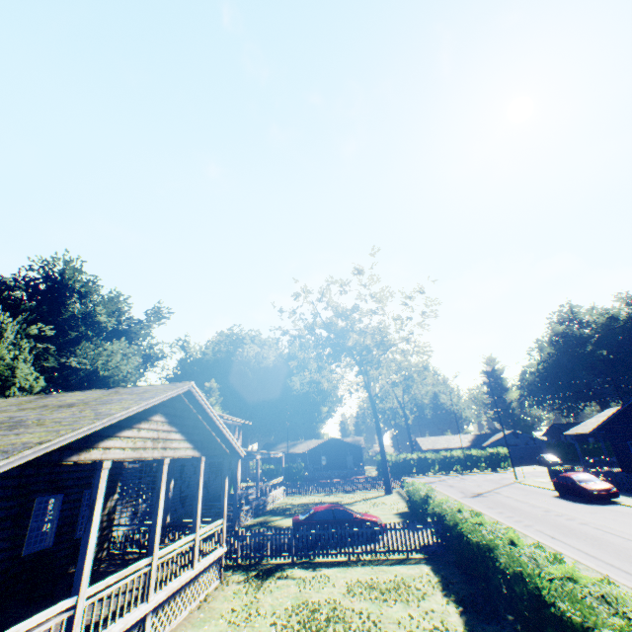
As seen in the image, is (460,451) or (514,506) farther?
(460,451)

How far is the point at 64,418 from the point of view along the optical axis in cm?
682

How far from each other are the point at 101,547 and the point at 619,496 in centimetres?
3224

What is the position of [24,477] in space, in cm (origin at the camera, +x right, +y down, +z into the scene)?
(-839, 464, 909)

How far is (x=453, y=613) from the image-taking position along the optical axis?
29.0ft

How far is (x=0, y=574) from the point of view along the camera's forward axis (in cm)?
826

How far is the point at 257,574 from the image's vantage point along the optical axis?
12.5 m

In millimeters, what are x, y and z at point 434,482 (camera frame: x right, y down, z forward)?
(14498, 20273, 38500)

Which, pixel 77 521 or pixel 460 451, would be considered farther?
pixel 460 451

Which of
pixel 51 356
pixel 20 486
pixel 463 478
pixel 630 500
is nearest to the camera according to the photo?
pixel 20 486

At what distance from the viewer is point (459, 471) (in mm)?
49500

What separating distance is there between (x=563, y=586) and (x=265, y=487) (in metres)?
25.7

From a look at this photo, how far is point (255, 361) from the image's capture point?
79.1m

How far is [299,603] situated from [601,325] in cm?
8787

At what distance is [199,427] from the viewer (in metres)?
11.8

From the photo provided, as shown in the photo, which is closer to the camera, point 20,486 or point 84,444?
point 84,444

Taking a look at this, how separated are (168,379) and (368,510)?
6771 centimetres

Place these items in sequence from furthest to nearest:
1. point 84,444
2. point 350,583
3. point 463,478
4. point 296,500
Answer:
point 463,478
point 296,500
point 350,583
point 84,444

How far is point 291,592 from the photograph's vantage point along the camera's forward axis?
427 inches

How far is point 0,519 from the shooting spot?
27.5 feet

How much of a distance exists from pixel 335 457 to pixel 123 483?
50.0 m

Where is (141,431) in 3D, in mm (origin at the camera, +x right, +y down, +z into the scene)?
(-4706, 3106, 8531)

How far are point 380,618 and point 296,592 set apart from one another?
3.38 meters
